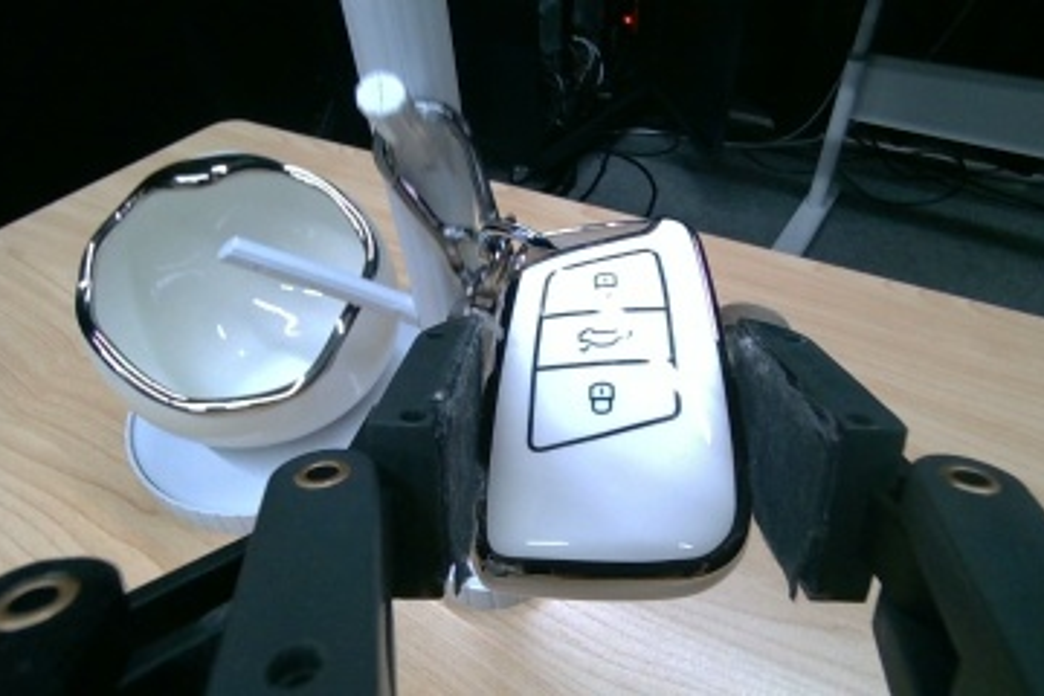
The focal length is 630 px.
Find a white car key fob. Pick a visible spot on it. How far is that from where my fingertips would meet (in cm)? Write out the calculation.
Where the fingertips would meet: at (605, 384), depth ≈ 11.2 cm
White car key fob: at (604, 471), depth ≈ 9.0 cm
Ahead = object depth - fingertip depth = 9.0 - 11.2 = -2.2 cm
Right of the fingertips ≈ -0.2 cm
Down from the fingertips ≈ 1.1 cm
Total distance = √(ahead² + right² + down²) = √((-2.2)² + (-0.2)² + 1.1²) = 2.5 cm
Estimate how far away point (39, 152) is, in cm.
114.3
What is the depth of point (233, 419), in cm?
25.3
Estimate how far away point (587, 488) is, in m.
0.09
